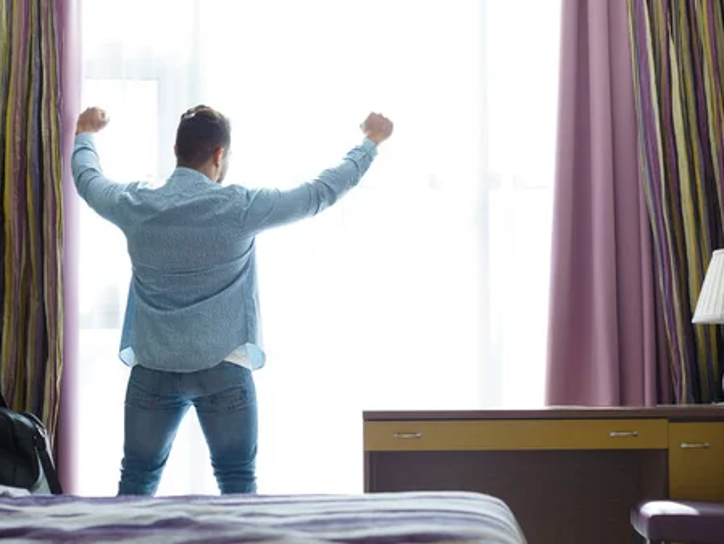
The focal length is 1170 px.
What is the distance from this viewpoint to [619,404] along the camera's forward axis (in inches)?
146

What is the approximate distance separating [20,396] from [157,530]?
6.93ft

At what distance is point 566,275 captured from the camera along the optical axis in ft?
12.2

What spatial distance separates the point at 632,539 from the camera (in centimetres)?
361

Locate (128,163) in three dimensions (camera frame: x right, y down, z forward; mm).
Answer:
(-772, -357, 3857)

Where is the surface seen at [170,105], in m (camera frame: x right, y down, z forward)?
(-0.63, -0.55, 3.86)

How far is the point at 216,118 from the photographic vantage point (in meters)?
3.05

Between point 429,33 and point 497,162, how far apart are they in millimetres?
480

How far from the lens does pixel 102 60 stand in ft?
12.7

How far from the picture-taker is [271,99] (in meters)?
3.85

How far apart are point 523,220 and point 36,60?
167 centimetres

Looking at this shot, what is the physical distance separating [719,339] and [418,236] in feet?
3.31

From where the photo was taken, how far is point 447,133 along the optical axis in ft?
12.6

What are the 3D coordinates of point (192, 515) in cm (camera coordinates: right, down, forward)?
(-27, 39, 188)

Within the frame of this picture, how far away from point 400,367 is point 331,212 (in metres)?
0.56

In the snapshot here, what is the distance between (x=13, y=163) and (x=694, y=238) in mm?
2173

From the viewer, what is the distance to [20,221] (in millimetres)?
3763

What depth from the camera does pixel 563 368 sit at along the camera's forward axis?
3.71 meters
